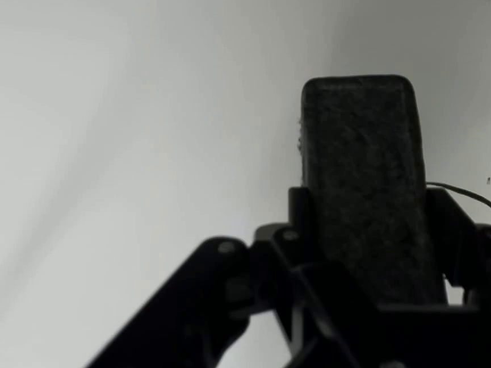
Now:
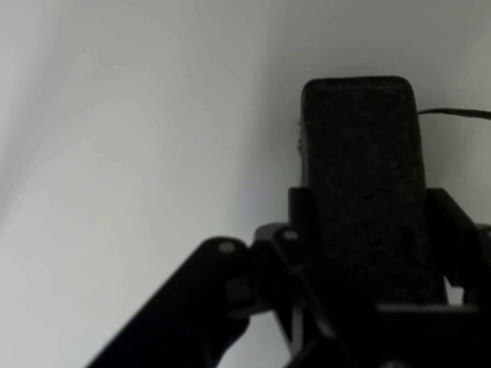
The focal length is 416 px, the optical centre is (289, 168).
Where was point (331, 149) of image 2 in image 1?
moved
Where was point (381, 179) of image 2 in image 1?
moved
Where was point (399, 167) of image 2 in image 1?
moved
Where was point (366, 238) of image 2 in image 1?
moved
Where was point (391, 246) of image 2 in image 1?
moved
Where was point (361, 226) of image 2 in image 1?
moved
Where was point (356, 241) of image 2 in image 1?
moved
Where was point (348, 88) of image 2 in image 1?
moved
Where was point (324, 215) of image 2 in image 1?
moved
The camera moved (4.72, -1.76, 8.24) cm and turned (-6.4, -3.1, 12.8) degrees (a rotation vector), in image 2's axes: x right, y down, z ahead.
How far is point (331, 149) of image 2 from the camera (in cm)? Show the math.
Match in image 1: it moved, so can't triangulate
Estimated depth ~ 16.1 cm
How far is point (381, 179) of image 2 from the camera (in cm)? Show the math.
Match in image 1: it moved, so can't triangulate
Estimated depth ~ 15.6 cm
